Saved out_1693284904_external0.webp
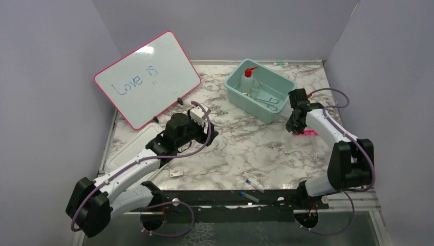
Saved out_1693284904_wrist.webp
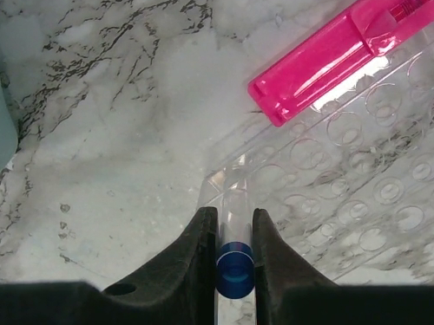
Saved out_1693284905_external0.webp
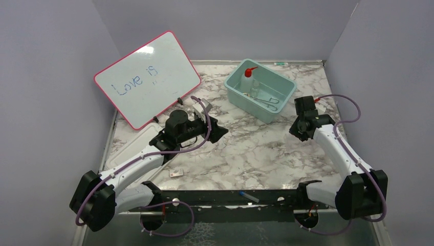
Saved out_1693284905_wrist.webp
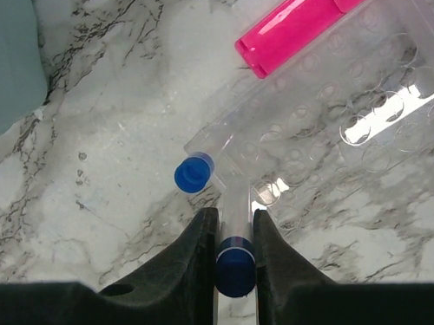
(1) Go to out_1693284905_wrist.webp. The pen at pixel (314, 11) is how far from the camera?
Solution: 19.3 cm
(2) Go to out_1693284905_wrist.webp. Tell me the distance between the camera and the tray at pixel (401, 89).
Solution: 20.4 cm
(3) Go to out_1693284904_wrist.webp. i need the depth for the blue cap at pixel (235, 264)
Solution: 11.5 cm
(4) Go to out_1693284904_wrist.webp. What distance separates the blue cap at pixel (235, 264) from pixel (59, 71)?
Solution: 13.0 cm
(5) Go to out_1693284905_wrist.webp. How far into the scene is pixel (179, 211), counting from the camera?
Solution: 25.2 cm
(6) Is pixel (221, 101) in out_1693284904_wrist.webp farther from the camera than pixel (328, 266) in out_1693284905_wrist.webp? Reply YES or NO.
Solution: NO
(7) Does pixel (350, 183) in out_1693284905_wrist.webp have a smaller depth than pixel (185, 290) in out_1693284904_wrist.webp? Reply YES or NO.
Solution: NO
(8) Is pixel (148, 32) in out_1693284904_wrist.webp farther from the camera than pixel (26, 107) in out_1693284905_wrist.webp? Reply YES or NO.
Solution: NO
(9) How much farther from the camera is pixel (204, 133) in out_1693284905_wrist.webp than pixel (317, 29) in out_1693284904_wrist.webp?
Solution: 6.4 cm
